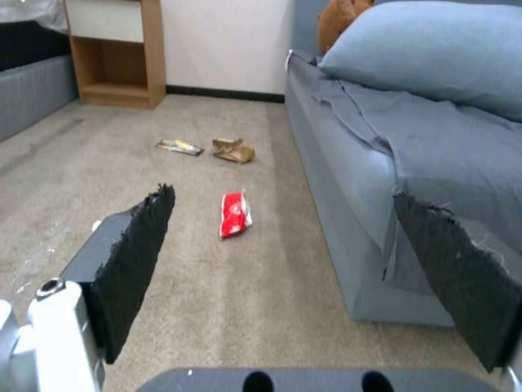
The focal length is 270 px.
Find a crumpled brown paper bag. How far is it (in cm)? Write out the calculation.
Pixel: (234, 151)
Edge pixels: (213, 151), (254, 151)
Span in the image = 254 - 213 = 41 px
Actual span ~ 17.6 cm
Depth = focal length * actual span / span in the image = 270 * 17.6 / 41 = 115.9 cm
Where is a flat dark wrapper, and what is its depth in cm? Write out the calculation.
Pixel: (180, 147)
Edge pixels: (158, 142), (203, 151)
Span in the image = sqrt((203 - 158)**2 + (151 - 142)**2) = 46 px
Actual span ~ 21.6 cm
Depth = focal length * actual span / span in the image = 270 * 21.6 / 46 = 126.8 cm
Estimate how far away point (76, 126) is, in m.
1.266
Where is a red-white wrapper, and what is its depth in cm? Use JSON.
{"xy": [235, 214], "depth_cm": 80.7}
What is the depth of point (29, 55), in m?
1.234
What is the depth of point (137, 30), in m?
1.403
